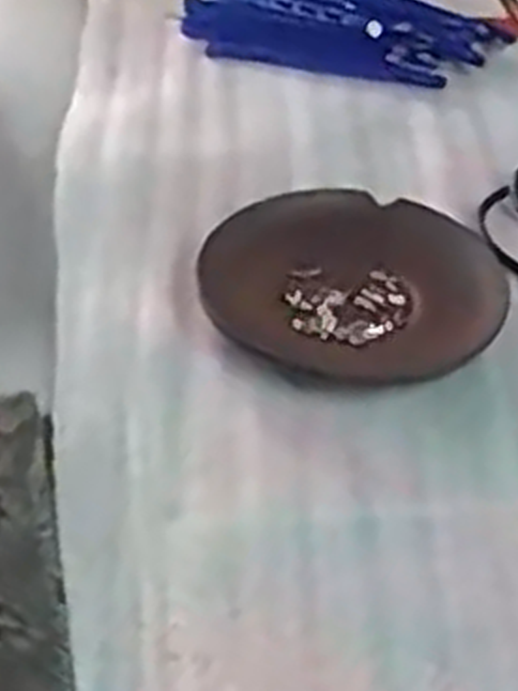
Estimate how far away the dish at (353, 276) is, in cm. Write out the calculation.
Opposite edges: (198, 254), (504, 322)
True size ≈ 12.3 cm
Size in the image = √((504 - 198)² + (322 - 254)²) = 313 px
Focal length ≈ 1240 px
Distance from the camera = focal length · true size / size in the image = 1240 · 12.3 / 313 = 48.7 cm
